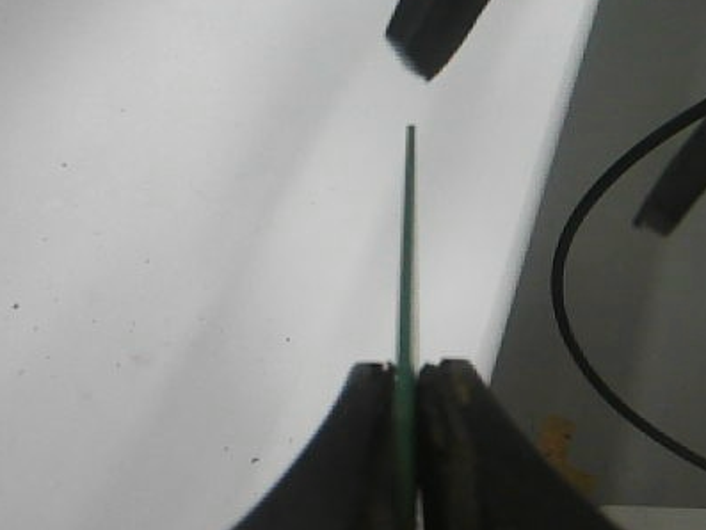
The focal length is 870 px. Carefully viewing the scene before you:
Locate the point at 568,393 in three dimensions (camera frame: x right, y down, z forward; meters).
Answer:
(0.277, 0.166, 1.117)

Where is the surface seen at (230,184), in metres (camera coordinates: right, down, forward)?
(-0.045, -0.030, 0.323)

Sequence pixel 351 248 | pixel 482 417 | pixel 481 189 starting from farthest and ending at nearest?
1. pixel 481 189
2. pixel 351 248
3. pixel 482 417

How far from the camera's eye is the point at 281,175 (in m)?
0.329

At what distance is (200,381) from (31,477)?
5.5cm

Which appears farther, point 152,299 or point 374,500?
point 152,299

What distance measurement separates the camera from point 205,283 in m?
0.303

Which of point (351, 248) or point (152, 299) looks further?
point (351, 248)

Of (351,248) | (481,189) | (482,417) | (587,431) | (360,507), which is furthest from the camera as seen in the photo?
(587,431)

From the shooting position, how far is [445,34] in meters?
0.152

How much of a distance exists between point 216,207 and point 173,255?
0.080ft

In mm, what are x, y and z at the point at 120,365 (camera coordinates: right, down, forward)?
(-74, 32, 285)

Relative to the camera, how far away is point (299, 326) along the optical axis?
0.991 feet

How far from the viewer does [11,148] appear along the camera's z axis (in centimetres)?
31.3

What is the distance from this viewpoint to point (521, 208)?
343 mm

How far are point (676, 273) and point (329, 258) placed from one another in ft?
3.466

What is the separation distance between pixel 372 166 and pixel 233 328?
87 millimetres

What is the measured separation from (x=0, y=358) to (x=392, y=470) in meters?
0.211

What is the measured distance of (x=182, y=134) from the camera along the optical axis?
1.079 feet

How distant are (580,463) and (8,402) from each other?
2.979 feet

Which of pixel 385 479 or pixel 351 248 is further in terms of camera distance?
pixel 351 248

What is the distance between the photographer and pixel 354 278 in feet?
1.031

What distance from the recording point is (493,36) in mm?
383
